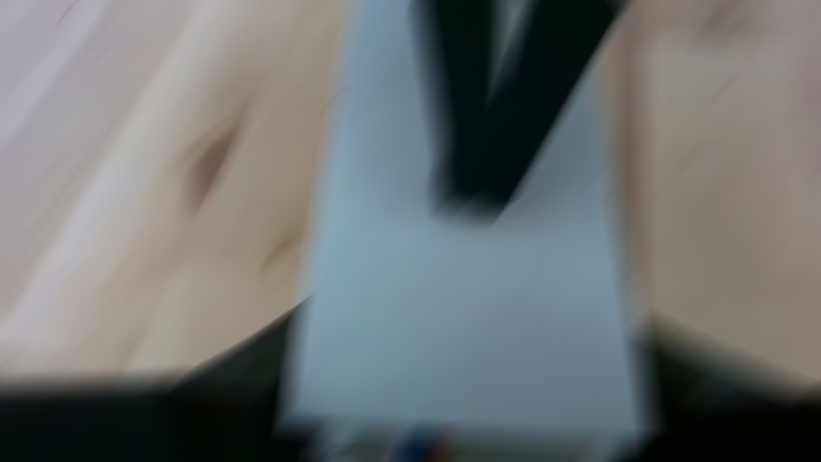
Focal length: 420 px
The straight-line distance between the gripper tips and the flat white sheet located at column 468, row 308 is 0.041 meters.
